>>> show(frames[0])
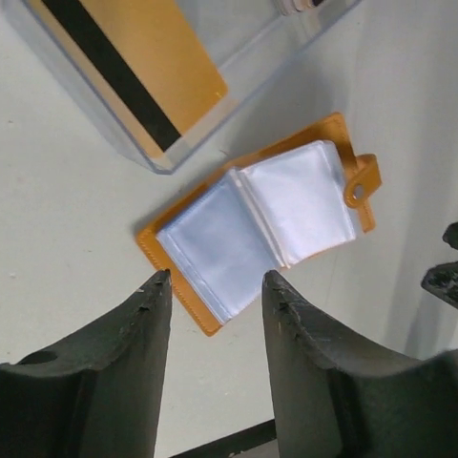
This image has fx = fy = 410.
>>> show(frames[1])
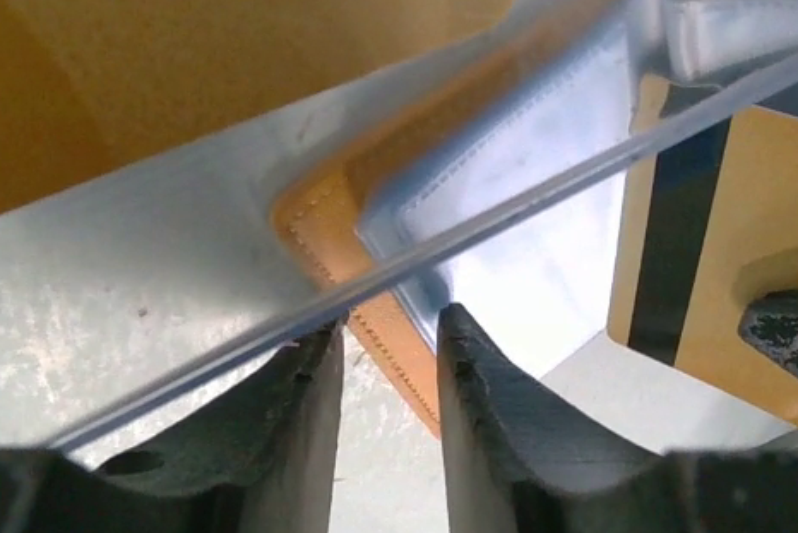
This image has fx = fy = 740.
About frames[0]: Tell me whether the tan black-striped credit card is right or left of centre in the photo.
left
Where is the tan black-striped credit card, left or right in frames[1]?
right
